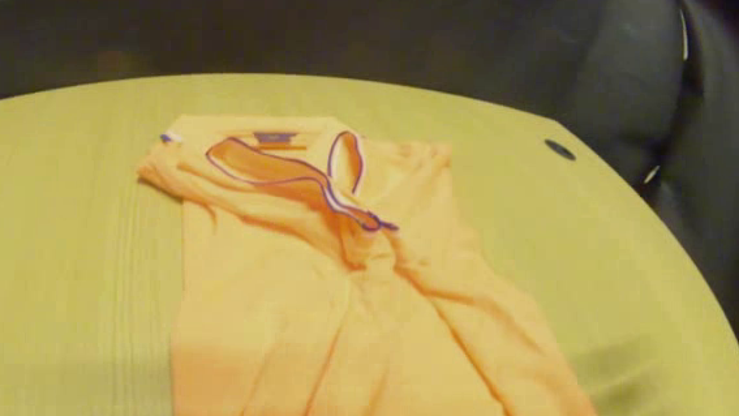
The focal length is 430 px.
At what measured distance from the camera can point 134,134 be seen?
1.232 ft

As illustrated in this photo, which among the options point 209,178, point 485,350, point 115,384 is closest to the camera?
point 115,384

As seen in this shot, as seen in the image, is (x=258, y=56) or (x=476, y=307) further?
(x=258, y=56)

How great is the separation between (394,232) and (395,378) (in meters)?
0.113

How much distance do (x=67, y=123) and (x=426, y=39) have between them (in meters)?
0.512

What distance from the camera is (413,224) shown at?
0.301 m

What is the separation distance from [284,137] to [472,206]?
0.183 metres

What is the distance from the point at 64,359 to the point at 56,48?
51.4cm

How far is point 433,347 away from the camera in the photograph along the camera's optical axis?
0.216 metres

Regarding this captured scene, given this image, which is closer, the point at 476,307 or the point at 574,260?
the point at 476,307

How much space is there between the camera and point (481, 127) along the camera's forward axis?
57.5 centimetres

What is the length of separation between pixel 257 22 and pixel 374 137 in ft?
0.839

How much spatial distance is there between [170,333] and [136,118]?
13.16 inches

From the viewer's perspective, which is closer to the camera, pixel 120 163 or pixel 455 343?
pixel 455 343

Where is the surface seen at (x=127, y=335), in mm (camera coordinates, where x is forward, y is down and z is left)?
(173, 70, 120)

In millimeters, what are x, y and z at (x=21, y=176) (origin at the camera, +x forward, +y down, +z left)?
(287, -58, 305)

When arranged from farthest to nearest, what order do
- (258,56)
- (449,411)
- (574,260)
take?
(258,56) > (574,260) > (449,411)

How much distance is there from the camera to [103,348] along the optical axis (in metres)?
0.162

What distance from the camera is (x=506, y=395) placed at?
0.200 m

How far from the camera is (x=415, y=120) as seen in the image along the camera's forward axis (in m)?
0.531

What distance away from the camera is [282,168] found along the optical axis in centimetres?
30.4

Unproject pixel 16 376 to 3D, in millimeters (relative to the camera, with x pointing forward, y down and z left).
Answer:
(131, 85, 169)

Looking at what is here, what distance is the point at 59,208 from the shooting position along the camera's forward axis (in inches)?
10.18
